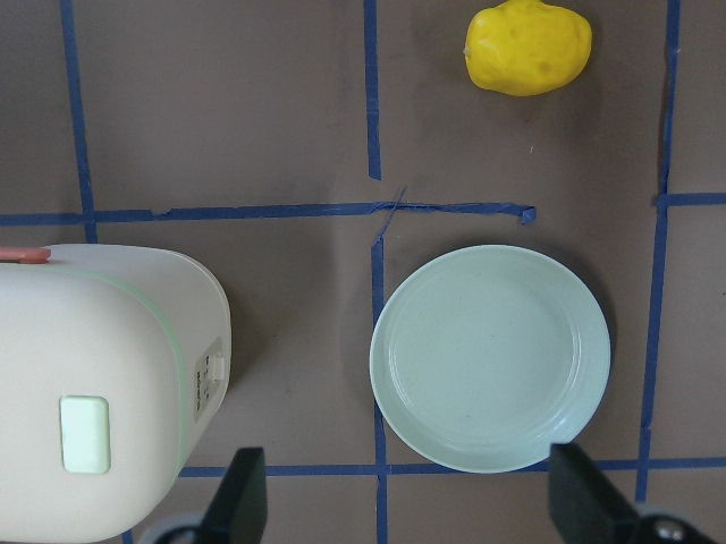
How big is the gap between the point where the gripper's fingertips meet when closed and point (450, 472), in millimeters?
354

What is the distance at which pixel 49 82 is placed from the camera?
42.5 centimetres

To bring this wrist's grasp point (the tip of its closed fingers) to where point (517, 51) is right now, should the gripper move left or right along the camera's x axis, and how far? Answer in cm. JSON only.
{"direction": "right", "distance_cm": 9.3}

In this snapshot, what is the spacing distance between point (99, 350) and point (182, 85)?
24.3 cm

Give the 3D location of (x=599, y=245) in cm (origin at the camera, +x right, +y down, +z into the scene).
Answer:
(19.4, -2.0, 44.2)

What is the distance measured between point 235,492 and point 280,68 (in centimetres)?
36.9

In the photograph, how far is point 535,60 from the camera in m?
0.368

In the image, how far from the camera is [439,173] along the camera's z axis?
434 mm

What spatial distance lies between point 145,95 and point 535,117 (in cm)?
31.8

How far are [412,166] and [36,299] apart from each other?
282 millimetres

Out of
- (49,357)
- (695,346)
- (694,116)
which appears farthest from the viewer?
(695,346)

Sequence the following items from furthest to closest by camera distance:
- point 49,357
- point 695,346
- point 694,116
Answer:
1. point 695,346
2. point 694,116
3. point 49,357

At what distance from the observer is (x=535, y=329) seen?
0.451m

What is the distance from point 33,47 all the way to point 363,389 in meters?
0.395

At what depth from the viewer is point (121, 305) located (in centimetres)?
28.8

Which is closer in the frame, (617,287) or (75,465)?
(75,465)

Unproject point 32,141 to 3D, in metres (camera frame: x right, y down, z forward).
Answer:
(-0.281, -0.106, 0.435)

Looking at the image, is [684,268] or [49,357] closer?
[49,357]

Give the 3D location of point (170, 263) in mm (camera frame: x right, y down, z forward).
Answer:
(-145, -4, 382)

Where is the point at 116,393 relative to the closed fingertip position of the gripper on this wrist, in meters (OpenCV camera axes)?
(-0.147, 0.007, 0.122)

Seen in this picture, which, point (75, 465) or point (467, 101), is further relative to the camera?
point (467, 101)

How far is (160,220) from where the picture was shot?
445 mm

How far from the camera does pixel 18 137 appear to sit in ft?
1.424

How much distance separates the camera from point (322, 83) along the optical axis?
0.423 meters

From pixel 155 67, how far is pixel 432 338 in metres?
0.319

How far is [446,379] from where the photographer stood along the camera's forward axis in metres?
0.460

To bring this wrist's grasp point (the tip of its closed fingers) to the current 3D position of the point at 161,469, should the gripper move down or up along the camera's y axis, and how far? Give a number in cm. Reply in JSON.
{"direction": "down", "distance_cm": 5.7}
